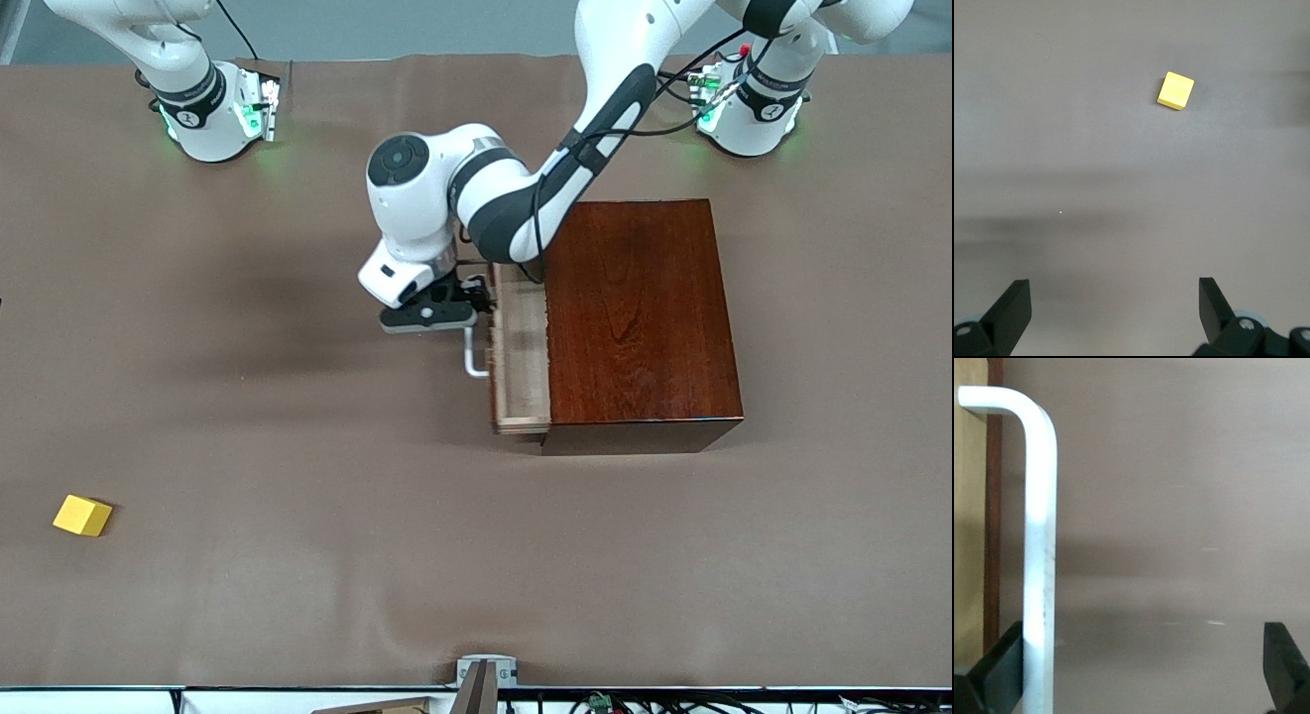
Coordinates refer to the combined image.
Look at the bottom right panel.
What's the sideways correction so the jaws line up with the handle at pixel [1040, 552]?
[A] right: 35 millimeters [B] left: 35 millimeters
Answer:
[B]
